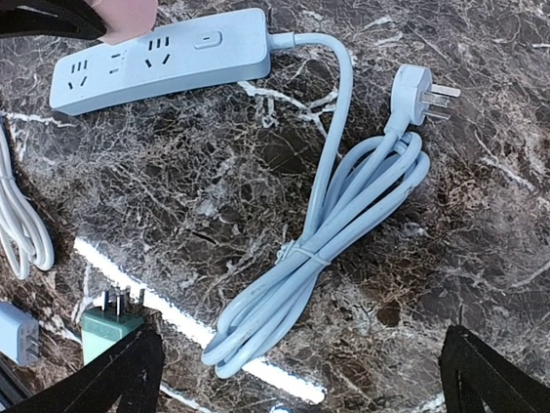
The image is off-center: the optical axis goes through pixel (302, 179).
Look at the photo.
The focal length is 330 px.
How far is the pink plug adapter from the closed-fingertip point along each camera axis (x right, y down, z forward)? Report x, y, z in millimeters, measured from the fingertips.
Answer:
(-95, -144, 53)
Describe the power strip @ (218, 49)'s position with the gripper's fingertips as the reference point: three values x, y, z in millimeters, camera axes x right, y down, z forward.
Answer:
(-53, -134, 102)
